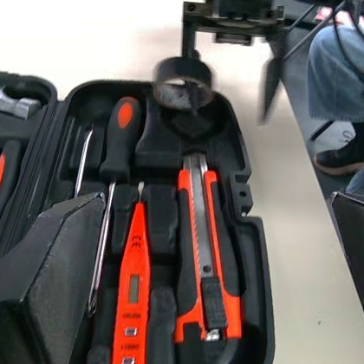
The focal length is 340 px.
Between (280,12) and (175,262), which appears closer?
(175,262)

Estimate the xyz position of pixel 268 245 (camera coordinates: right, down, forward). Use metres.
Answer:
(0.061, 0.045, 0.240)

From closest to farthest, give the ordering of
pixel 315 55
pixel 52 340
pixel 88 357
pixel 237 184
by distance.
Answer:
pixel 52 340 < pixel 88 357 < pixel 237 184 < pixel 315 55

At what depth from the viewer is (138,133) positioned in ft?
0.89

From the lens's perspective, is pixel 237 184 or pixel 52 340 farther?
pixel 237 184

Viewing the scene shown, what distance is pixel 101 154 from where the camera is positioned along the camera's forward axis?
25.9cm

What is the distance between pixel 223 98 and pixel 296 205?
110mm

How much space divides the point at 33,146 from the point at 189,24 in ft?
0.49

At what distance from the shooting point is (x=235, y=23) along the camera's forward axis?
0.26 m

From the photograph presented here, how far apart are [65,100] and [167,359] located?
0.21 m

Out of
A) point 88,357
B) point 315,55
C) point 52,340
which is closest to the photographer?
point 52,340

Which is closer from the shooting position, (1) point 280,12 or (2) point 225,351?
(2) point 225,351

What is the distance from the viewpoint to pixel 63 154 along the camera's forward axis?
0.25 m

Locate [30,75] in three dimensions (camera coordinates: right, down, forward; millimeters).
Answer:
(-128, -90, 294)

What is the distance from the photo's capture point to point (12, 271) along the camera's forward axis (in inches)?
2.45

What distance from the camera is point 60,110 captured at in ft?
0.89

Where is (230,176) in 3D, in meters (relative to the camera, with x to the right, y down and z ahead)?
(0.035, -0.004, 0.241)

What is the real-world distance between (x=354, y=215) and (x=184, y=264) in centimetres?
12.9

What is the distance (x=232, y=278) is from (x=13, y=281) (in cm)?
15.8

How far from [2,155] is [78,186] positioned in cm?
5.5

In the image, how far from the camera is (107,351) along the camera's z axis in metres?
0.17

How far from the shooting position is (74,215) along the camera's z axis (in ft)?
0.26

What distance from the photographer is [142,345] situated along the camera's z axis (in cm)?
17.1
